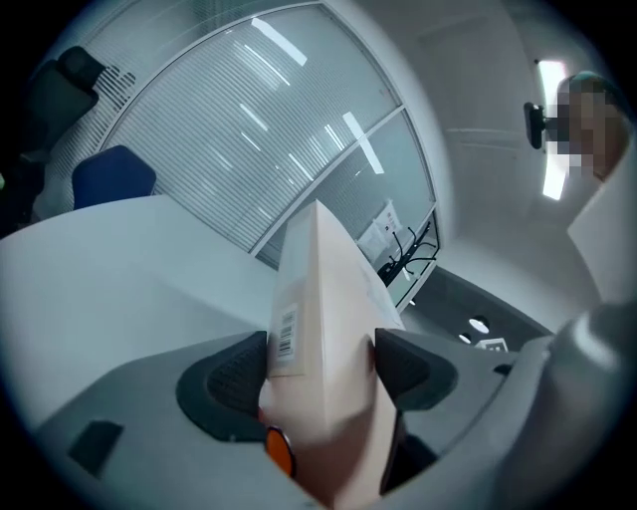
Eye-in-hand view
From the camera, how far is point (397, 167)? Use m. 1.038 m
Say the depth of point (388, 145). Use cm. 93.1 cm
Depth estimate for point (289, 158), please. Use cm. 71.0 cm
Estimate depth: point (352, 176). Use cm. 91.5 cm
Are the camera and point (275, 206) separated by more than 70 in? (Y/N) N
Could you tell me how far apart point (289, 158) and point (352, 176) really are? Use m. 0.434 m
